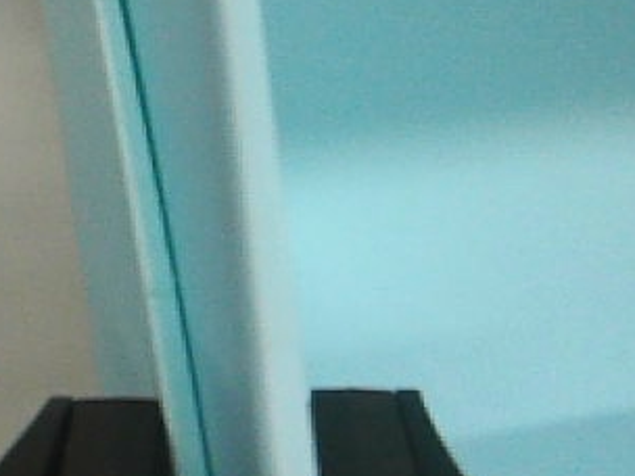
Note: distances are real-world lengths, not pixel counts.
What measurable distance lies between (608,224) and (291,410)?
15.6 centimetres

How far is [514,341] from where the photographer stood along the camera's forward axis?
0.225 meters

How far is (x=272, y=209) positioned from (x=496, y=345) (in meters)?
0.142

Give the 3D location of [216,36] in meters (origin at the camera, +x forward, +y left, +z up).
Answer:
(0.092, 0.009, 0.018)

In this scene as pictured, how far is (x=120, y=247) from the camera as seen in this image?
0.140 meters

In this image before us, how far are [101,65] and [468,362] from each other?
0.395ft

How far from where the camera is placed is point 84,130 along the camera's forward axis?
0.176m

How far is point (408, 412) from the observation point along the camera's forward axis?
0.102 meters

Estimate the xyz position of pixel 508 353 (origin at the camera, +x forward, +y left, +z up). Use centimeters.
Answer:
(22.5, -4.0, -2.4)

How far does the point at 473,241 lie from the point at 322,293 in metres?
0.034

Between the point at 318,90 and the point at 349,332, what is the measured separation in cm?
5.4

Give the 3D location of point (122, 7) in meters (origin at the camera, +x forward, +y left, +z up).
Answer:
(0.124, 0.024, 0.028)

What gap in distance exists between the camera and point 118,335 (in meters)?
0.157

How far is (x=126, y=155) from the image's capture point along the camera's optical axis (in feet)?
0.405

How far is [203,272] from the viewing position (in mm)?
105

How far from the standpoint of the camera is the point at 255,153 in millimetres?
90

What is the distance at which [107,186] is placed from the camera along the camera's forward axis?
0.494ft

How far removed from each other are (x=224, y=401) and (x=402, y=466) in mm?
17
